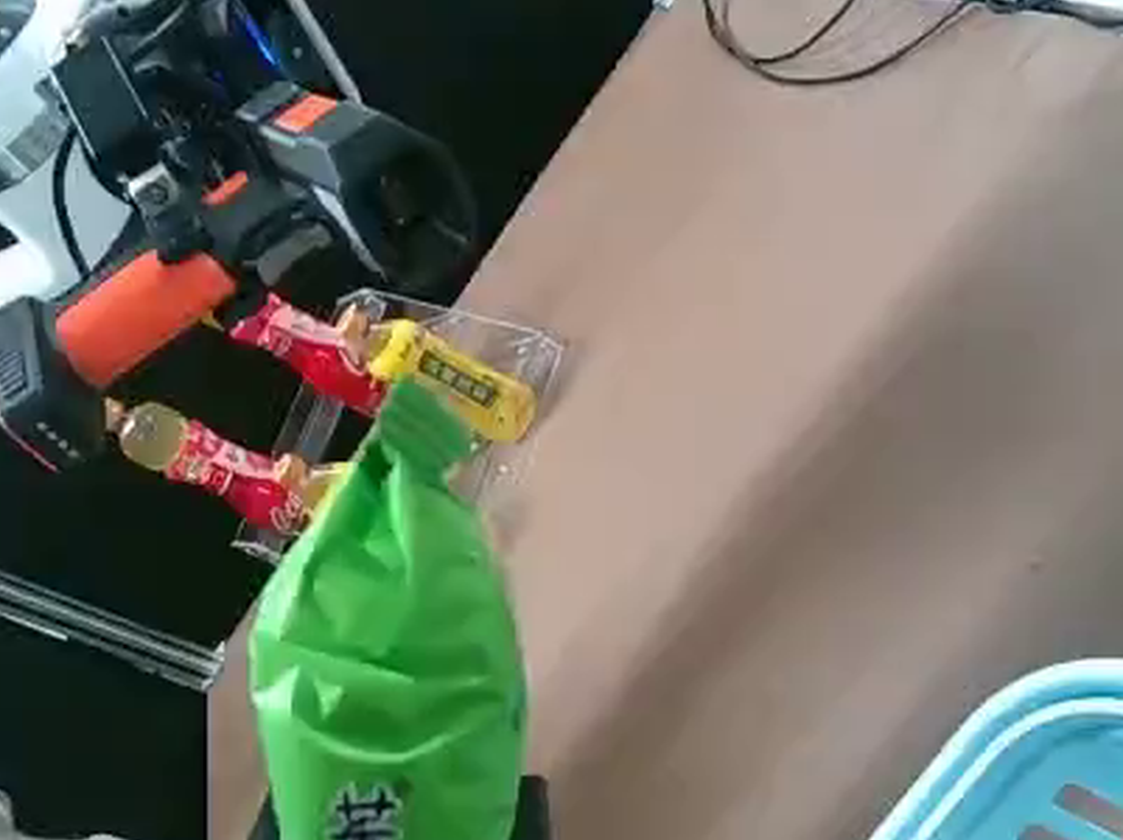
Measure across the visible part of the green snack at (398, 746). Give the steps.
Physical size ≈ 2.9 cm
Edge pixels: (264, 746), (522, 746)
Size in pixels = 522 − 264 = 258 px
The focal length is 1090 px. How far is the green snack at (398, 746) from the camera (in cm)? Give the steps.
Depth = focal length × physical size ÷ size in pixels = 1090 × 2.9 ÷ 258 = 12.3 cm
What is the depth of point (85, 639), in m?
1.541
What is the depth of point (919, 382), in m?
0.705
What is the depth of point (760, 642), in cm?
71.8
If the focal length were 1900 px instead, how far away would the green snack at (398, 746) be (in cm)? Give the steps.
Depth = focal length × physical size ÷ size in pixels = 1900 × 2.9 ÷ 258 = 21.4 cm
